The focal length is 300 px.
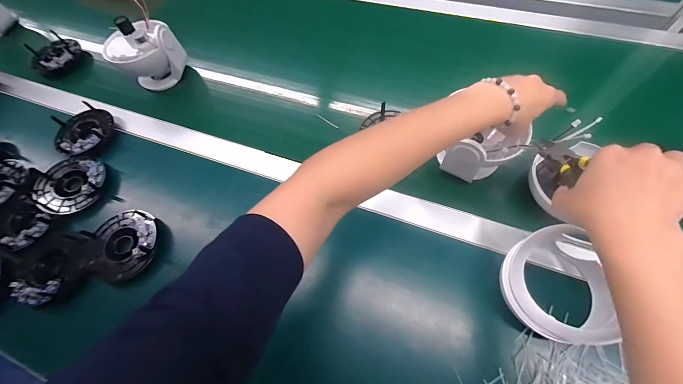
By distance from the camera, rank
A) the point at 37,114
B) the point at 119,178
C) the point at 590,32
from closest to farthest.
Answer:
the point at 119,178 → the point at 37,114 → the point at 590,32

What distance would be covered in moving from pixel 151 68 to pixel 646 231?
70.1cm

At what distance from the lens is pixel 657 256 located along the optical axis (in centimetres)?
19.8

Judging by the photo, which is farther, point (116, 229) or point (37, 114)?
point (37, 114)

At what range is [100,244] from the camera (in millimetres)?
427

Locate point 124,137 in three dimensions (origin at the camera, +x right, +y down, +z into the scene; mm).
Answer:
(-394, -98, 540)

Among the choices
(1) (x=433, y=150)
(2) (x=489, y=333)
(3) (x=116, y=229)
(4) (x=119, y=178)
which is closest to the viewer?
(1) (x=433, y=150)

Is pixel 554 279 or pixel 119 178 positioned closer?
pixel 554 279

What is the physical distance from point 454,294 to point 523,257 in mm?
93

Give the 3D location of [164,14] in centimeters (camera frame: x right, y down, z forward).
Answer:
(-42.7, -43.0, 71.7)

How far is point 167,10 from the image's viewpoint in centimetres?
71.3

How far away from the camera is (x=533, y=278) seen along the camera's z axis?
379 millimetres

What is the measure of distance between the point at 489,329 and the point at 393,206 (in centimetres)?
23.1

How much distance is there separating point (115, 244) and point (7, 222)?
0.193 m

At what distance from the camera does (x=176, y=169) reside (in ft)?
1.981

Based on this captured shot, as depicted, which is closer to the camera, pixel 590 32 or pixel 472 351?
pixel 472 351

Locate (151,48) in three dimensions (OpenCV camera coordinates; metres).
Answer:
(-0.323, -0.244, 0.504)

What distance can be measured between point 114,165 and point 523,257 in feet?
2.097

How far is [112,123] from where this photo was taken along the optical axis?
1.752ft

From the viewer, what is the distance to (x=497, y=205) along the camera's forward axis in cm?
48.5

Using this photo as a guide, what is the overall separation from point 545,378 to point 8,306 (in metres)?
0.667

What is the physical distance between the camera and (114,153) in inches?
20.47

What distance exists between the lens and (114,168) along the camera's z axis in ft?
1.634
